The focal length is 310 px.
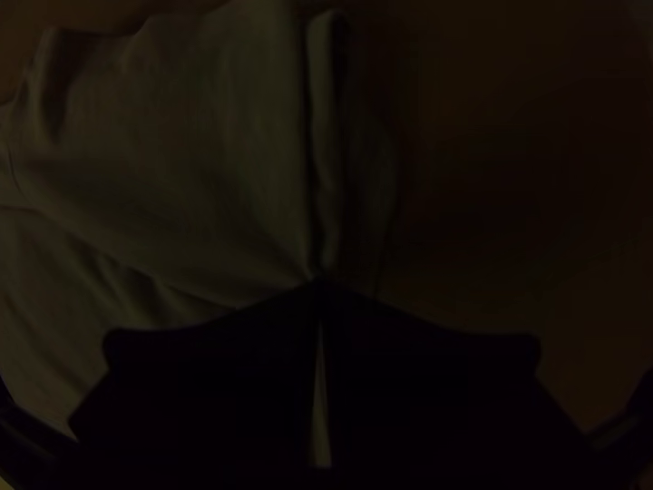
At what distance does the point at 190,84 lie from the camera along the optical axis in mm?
104

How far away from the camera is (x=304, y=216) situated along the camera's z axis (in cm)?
10.1

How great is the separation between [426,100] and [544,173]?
74mm

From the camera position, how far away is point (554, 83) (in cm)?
13.1

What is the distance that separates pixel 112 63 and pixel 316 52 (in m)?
0.10

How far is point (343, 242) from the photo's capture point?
10.6cm

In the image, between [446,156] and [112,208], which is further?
[446,156]

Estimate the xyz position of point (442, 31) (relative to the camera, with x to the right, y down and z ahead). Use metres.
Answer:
(0.064, -0.113, 0.131)

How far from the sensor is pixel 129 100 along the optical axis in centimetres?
10.2

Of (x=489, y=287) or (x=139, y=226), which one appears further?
(x=489, y=287)

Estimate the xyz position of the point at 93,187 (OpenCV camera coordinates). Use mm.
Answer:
(-101, -22, 106)

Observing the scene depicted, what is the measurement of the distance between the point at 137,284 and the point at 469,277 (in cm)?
14.2

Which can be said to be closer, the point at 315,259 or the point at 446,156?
the point at 315,259

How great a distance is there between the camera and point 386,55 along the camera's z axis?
0.426 feet

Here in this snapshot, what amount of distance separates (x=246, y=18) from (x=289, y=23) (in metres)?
0.02

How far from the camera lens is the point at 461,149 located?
0.426 ft

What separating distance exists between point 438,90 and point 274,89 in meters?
0.08

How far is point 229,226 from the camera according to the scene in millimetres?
105

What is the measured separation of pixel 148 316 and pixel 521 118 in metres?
0.20

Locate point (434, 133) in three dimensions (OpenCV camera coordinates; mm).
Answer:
(50, -50, 130)

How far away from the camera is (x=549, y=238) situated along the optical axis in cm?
13.0
